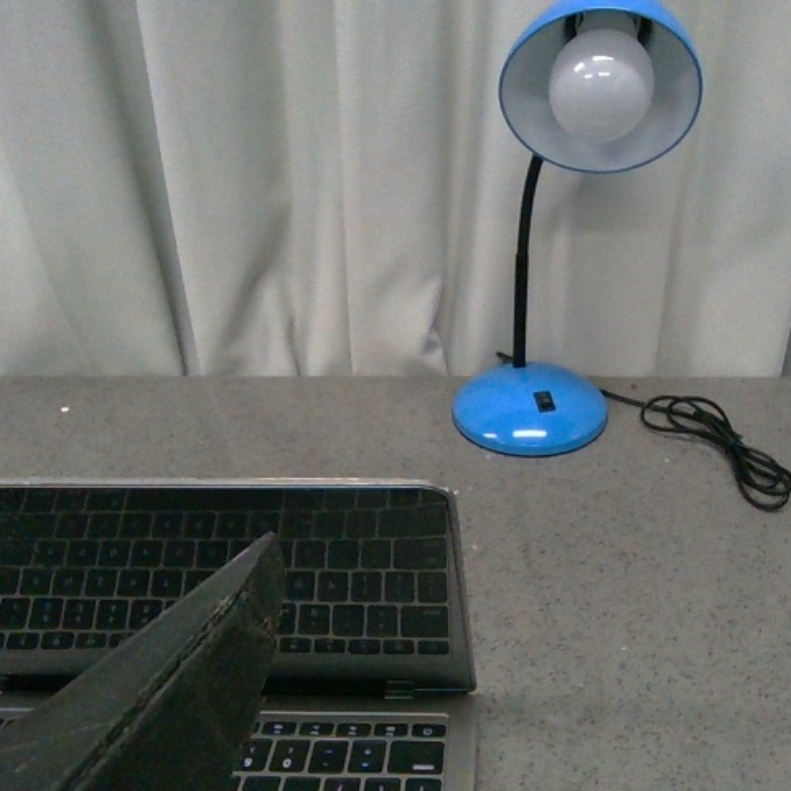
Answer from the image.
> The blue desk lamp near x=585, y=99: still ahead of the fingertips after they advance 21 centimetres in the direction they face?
Yes.
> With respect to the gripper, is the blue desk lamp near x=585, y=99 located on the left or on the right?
Right.
